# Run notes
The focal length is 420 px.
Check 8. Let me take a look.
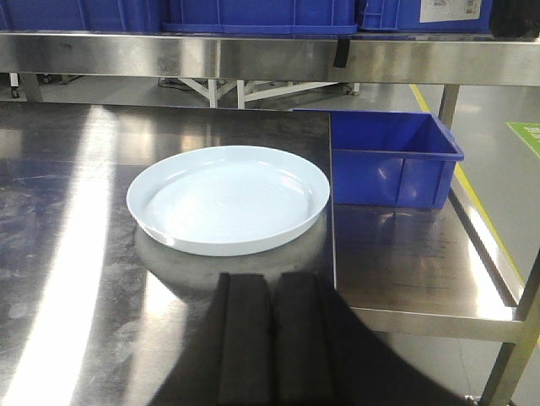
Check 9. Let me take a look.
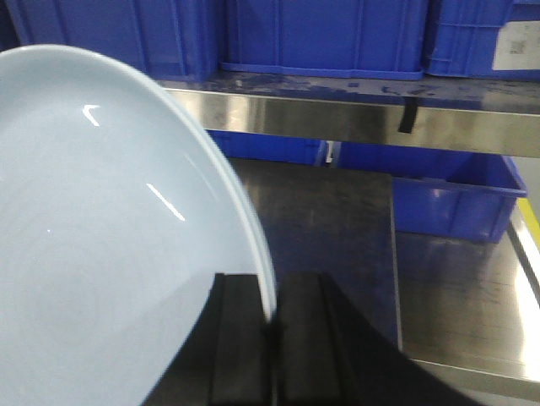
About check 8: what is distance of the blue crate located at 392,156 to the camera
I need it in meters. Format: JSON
{"estimate_m": 1.108}

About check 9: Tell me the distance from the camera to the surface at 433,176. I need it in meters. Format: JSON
{"estimate_m": 1.322}

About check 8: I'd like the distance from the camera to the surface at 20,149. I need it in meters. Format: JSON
{"estimate_m": 0.512}

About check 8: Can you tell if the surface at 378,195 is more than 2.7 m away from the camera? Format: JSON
{"estimate": false}

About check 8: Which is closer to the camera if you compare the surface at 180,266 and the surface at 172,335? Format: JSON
{"estimate": "surface at 172,335"}

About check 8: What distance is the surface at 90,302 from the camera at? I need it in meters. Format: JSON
{"estimate_m": 0.287}

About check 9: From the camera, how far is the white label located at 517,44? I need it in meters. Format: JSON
{"estimate_m": 0.664}

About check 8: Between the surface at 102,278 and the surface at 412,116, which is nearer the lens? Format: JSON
{"estimate": "surface at 102,278"}

